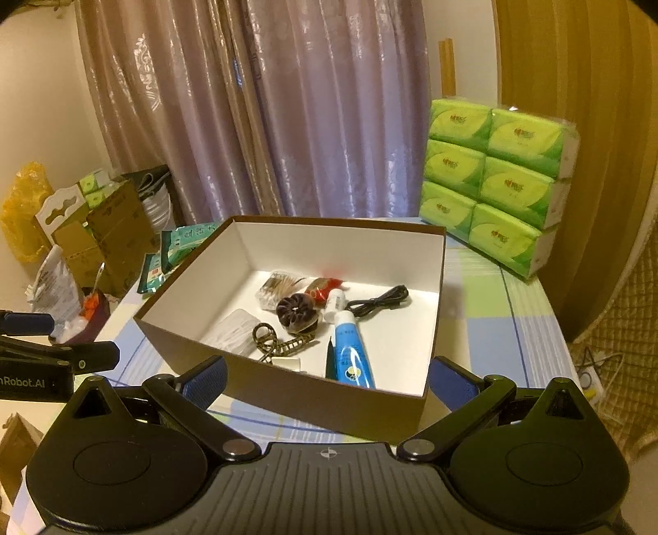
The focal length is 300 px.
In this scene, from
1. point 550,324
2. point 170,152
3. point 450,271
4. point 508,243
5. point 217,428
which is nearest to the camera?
point 217,428

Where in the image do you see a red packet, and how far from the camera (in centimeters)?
(324, 284), 46.4 centimeters

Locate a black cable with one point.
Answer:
[378, 302]

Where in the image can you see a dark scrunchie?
(296, 312)

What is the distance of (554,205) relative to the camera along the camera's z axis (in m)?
0.356

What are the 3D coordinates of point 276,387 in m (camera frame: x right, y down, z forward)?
(-0.049, 0.097, 0.278)

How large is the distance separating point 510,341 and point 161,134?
173.5cm

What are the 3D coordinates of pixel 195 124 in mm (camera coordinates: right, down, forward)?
(-658, -789, 1267)

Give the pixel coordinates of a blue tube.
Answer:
(350, 353)

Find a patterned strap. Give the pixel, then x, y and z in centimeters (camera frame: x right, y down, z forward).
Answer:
(275, 343), at (-6.9, 7.7, 39.3)

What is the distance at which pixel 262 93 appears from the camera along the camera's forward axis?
45.98 inches

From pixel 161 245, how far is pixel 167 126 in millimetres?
1139

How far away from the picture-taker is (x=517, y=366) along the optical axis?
0.328 m

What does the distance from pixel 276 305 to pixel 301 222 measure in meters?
0.129

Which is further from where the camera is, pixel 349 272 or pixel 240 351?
pixel 349 272

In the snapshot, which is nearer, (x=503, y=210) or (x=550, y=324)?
(x=550, y=324)

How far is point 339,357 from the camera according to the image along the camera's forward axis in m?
0.370

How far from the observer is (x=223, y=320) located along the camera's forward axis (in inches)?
16.85

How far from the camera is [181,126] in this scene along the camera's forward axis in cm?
132.5

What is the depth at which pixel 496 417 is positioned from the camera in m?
0.073

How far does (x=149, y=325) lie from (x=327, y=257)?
27.7 cm

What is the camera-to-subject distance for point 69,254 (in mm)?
927

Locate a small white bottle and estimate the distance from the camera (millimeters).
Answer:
(334, 303), 426 millimeters
